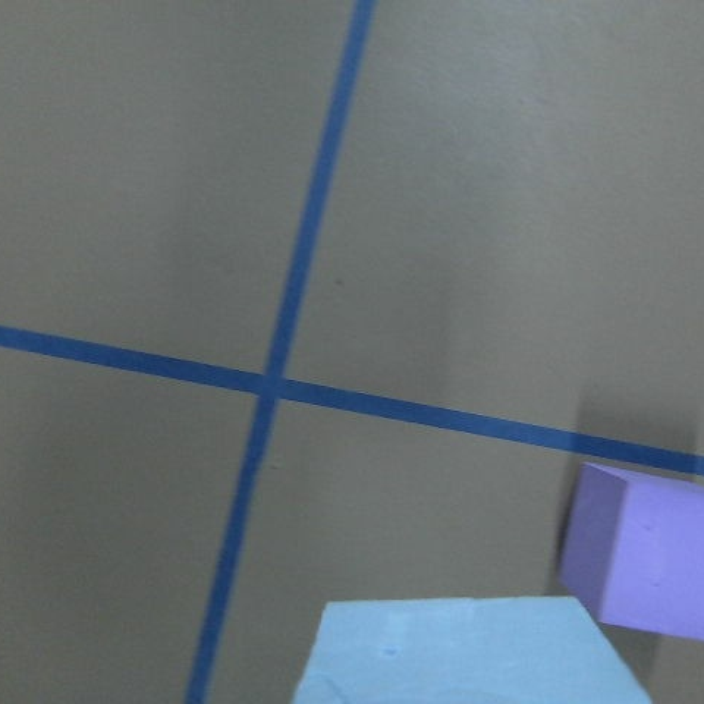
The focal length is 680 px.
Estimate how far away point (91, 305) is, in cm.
32.5
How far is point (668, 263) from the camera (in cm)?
34.7
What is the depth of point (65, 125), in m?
0.327
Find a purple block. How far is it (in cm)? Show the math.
Position in the image: (659, 550)
Opposite edges: (645, 630), (673, 480)
Apparent span = sqrt((673 - 645)^2 + (630 - 480)^2) = 153 px
Real span: about 6.2 cm
Depth = focal length * real span / apparent span = 680 * 6.2 / 153 = 27.6 cm
